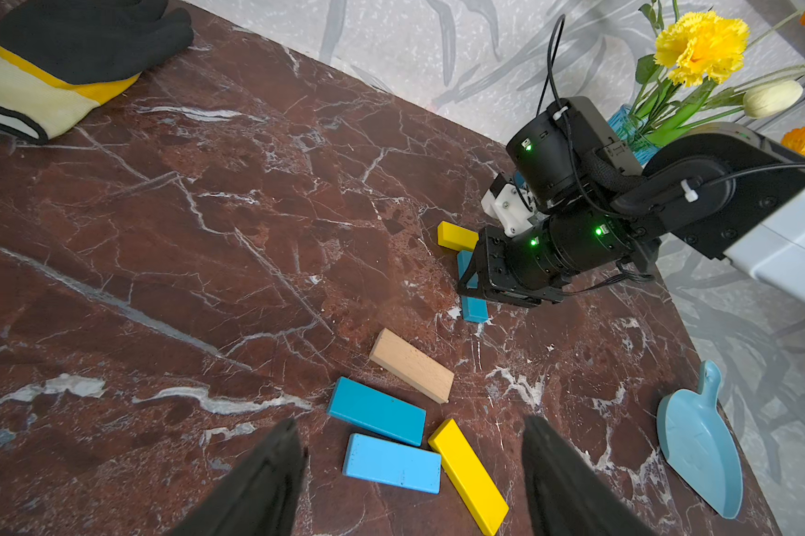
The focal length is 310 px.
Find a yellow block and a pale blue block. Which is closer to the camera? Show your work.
Yellow block: at (460, 461), depth ≈ 29.5 cm
Pale blue block: at (382, 461), depth ≈ 26.6 cm
Comparison: 26.6 < 29.5
Answer: pale blue block
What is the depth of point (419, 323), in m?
0.36
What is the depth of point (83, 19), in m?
0.31
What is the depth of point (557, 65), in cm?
55.2
